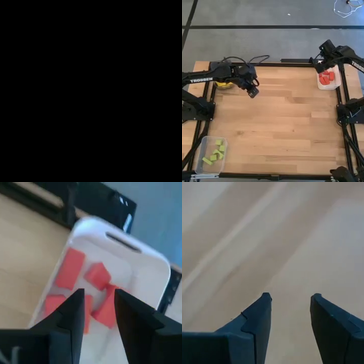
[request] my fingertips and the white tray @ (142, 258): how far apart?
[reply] 0.158 m
